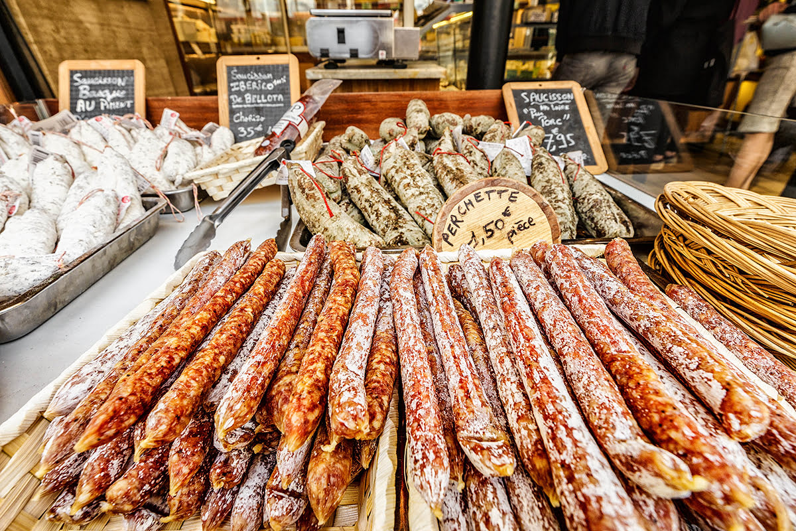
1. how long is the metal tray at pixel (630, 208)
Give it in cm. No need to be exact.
Roughly 52 centimetres
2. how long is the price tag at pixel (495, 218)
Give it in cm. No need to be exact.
Roughly 13 centimetres
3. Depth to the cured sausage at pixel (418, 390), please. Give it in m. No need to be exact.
Roughly 0.26 metres
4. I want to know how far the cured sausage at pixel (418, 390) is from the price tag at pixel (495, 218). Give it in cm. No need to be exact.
Roughly 25 centimetres
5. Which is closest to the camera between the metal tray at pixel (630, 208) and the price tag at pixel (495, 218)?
The price tag
